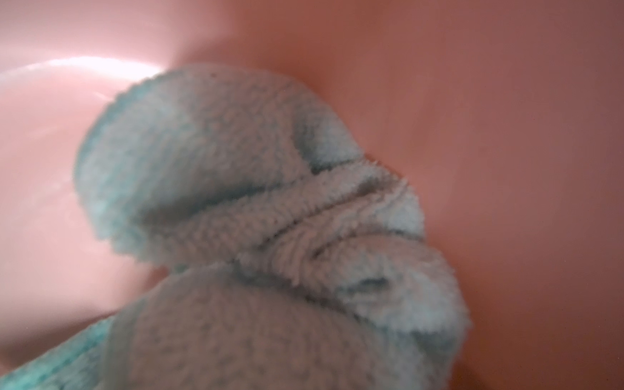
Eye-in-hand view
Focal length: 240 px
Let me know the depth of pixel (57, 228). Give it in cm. 8.2 centimeters from the camera.
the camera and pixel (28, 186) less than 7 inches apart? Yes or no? yes
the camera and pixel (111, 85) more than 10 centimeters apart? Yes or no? no
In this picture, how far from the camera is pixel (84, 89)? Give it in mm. Depth: 64 millimeters.
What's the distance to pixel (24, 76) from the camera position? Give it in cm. I'd estimate 5.9 centimeters.
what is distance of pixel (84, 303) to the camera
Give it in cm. 9.8 centimeters.
